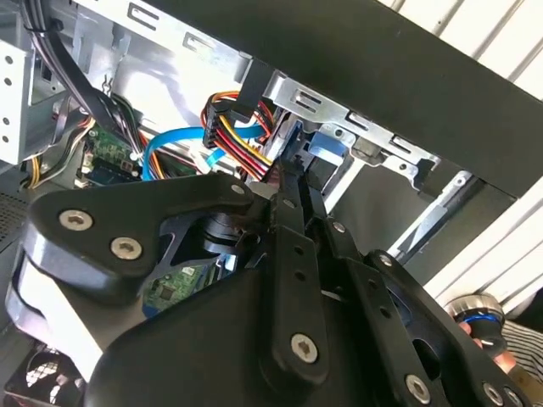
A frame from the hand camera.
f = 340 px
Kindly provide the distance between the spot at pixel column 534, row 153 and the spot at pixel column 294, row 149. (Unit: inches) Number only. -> 4.0
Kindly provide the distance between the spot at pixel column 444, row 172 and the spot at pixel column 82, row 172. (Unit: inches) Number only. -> 12.0
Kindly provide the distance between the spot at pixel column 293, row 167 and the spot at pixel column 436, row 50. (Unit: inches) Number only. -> 2.9
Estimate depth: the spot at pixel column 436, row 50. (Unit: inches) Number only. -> 4.7
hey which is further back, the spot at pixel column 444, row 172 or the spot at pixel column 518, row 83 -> spot at pixel column 518, row 83
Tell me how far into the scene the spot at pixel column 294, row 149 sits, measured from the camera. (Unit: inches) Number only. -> 6.6
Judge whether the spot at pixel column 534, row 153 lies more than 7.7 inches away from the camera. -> No.
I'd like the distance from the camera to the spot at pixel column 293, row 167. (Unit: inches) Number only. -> 6.2
